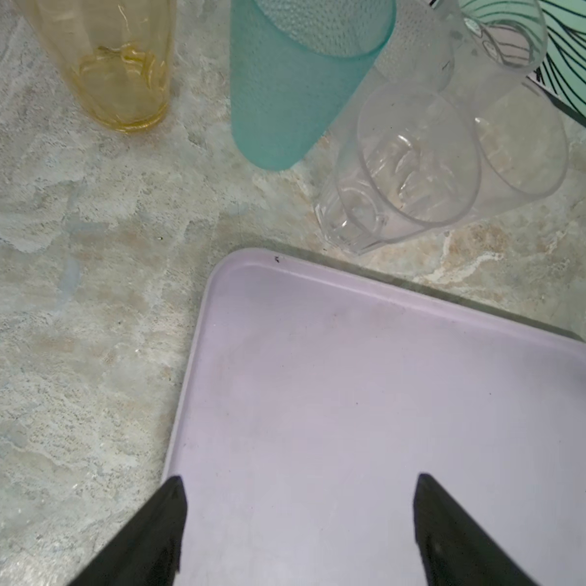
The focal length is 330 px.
Q: Someone behind the camera has a finger on the amber tumbler at <107, 41>. Should I tell them to slide it right or left to reach the teal tumbler at <305, 47>?
A: right
Q: Suppose a light puff of air blows the amber tumbler at <107, 41> slightly toward the camera's left. Do the amber tumbler at <107, 41> and the teal tumbler at <305, 47> end up further apart or closer together?
A: further apart
